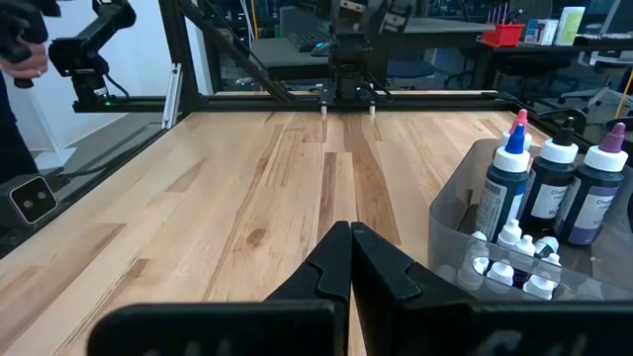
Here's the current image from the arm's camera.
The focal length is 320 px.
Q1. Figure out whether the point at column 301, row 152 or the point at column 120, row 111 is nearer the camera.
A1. point at column 301, row 152

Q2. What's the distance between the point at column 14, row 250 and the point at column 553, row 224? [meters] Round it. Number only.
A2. 0.56

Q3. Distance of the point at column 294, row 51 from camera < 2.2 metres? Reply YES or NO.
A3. YES

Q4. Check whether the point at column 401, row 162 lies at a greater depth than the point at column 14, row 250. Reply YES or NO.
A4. YES

